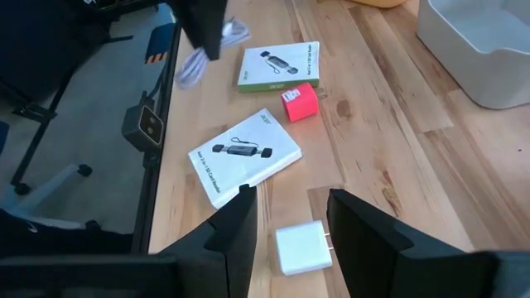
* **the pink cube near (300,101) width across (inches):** 1.6
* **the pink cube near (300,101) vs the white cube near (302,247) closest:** white cube
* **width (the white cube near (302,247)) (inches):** 1.7
